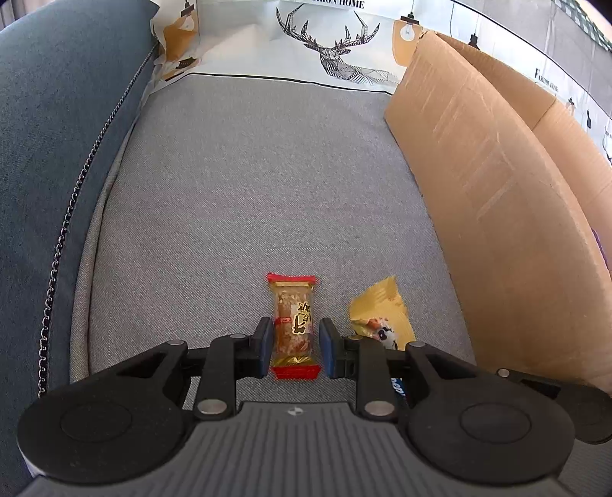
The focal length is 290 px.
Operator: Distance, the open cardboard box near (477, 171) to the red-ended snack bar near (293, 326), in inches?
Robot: Approx. 6.8in
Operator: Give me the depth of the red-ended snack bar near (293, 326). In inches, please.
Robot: Approx. 5.9in
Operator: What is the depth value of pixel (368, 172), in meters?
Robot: Approx. 0.256m
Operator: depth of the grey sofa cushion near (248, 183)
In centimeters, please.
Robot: Approx. 22.7cm
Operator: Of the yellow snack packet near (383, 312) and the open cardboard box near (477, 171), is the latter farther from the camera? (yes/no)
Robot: Yes
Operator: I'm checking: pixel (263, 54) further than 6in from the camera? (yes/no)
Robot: Yes
